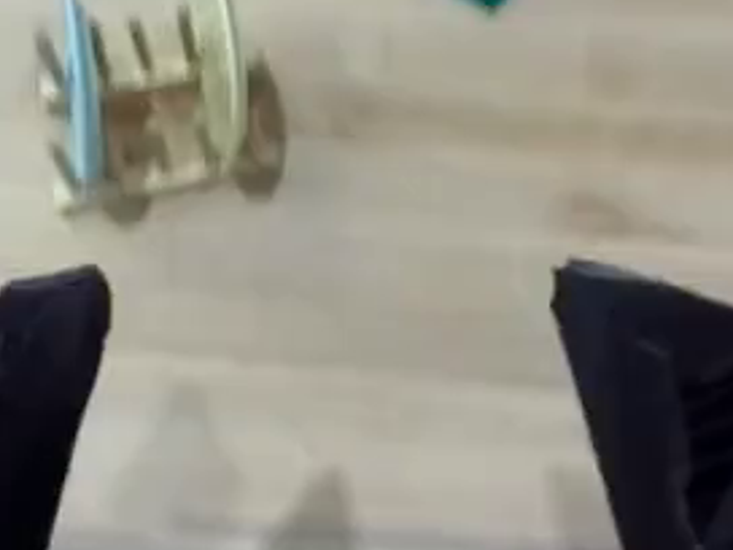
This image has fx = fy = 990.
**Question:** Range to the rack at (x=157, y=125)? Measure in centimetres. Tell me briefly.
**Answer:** I'd estimate 57.0 cm.

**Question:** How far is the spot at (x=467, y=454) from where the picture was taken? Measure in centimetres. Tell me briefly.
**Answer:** The spot at (x=467, y=454) sits about 51.9 cm away.

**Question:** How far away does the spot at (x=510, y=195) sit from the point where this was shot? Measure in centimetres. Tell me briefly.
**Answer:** Estimated at 56.9 cm.

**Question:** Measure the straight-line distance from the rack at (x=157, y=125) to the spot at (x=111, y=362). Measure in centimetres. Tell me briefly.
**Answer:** Estimated: 14.3 cm.

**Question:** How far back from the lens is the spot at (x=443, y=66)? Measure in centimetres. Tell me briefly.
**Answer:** The spot at (x=443, y=66) sits about 59.5 cm away.

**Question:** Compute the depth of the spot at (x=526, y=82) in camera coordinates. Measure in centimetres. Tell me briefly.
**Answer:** 59.5 cm.

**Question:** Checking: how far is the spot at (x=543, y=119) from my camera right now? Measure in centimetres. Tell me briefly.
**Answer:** 58.7 cm from the camera.

